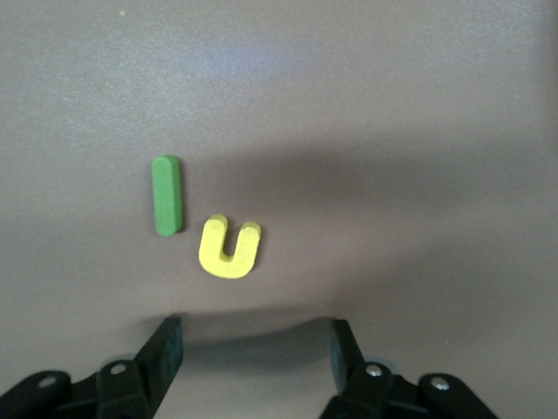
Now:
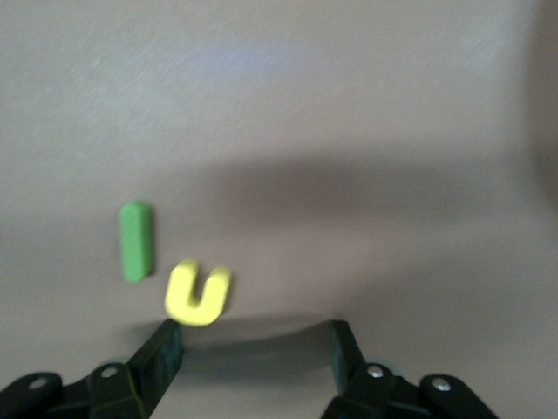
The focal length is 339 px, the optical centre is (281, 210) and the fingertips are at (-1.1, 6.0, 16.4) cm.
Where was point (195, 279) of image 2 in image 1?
[226, 234]
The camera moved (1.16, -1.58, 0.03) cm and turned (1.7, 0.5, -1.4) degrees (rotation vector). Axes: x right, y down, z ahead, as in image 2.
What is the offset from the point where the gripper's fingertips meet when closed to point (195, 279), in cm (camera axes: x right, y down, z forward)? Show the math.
Match in image 1: (226, 234)
Lens distortion: small
Without the rotation = (226, 234) rotated by (-1.7, -0.5, 1.4) degrees = (222, 243)
Disparity in y = 243 - 279 = -36 px
Pixels from centre = 243 - 210 = 33 px
Depth = (focal length * move down - pixels from centre * move ahead) / disparity = (339 * (-1.58) - 33 * 0.03) / (-36) = (-535.62 - 0.99) / (-36) = -536.61 / (-36) = 14.9 cm
Right of the camera = (x - centre x) * depth / focal length = (195 - 281) * 14.9 / 339 = -3.8 cm
Down from the camera = (y - centre y) * depth / focal length = (279 - 210) * 14.9 / 339 = 3.0 cm
From the fingertips = (right, down, depth) - fingertips = (-3.8, 3.0, 14.9) - (-1.1, 6.0, 16.4) = (-2.7, -3.0, -1.5) cm
Between the fingers? no
